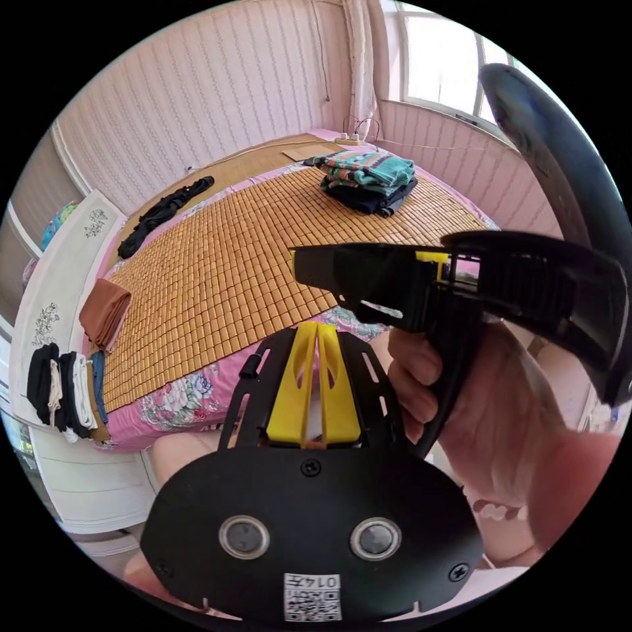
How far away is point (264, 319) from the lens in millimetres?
480

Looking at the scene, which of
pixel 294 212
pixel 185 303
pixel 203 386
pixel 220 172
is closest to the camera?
pixel 203 386

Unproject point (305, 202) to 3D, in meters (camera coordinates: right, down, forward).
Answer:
(-0.052, -0.508, 0.691)

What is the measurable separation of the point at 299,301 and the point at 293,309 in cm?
2.9

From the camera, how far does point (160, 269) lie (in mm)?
627

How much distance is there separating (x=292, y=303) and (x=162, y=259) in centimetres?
72.6

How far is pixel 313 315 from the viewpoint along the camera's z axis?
47.3 cm

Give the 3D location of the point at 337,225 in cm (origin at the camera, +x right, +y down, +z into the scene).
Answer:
(7.0, -34.6, 61.0)

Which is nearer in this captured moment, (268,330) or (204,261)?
(268,330)

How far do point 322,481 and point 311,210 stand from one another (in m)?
0.790

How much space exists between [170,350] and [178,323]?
92mm

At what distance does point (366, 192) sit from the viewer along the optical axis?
23.27 inches

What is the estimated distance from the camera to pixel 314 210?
663mm

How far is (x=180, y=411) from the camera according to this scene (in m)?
0.395

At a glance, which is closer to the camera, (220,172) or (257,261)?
(257,261)

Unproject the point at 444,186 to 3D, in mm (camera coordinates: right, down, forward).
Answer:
(712, -758, 719)

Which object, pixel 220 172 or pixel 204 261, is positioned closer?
pixel 204 261

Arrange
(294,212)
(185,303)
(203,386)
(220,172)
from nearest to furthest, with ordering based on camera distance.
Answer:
(203,386) < (185,303) < (294,212) < (220,172)

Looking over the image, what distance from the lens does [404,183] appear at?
55.8cm

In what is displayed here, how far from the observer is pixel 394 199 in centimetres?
60.4

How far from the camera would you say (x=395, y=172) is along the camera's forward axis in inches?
20.77

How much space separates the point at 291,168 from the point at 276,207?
450mm

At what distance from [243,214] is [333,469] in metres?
0.899
